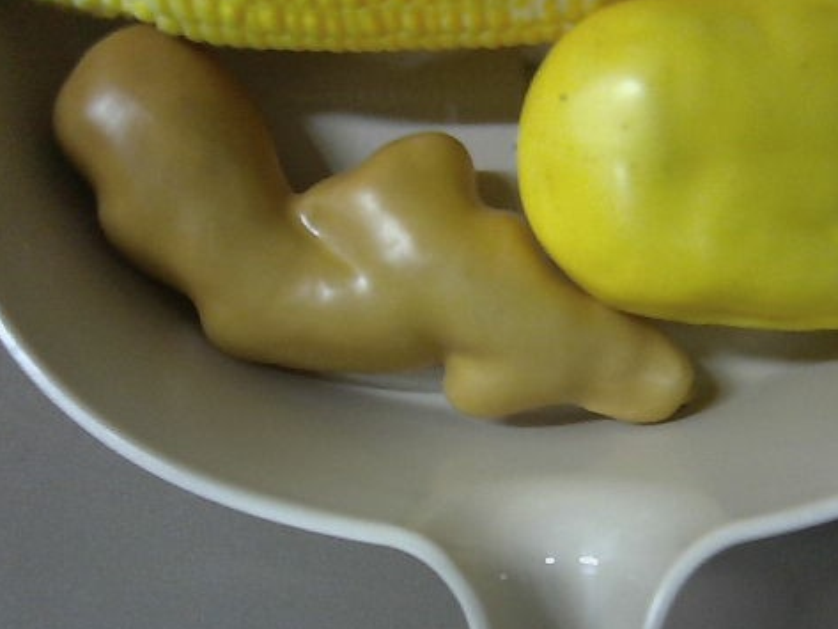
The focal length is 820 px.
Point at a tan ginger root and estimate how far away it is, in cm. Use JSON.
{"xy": [362, 286], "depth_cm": 16.1}
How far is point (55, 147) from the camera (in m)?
0.163
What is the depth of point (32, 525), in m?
0.209
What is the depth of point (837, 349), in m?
0.172
